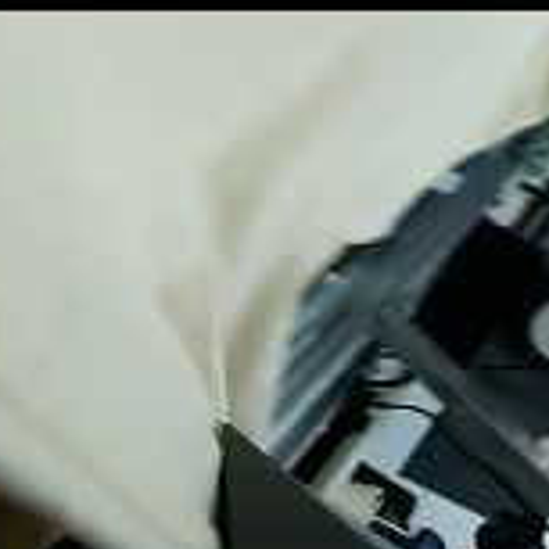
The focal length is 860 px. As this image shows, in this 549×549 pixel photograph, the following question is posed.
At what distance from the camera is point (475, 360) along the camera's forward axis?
746 mm

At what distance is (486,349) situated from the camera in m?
0.746

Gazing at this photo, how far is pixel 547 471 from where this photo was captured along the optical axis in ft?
1.739

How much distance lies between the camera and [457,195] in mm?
546

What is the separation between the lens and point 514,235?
74.2 centimetres

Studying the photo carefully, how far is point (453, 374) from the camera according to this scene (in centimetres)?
56.6

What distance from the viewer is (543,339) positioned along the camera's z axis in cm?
74.9

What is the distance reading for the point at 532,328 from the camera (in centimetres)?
74.6

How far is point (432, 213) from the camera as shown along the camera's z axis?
1.672 feet

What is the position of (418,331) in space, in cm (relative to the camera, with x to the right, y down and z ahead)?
(9.5, 3.8, 58.0)
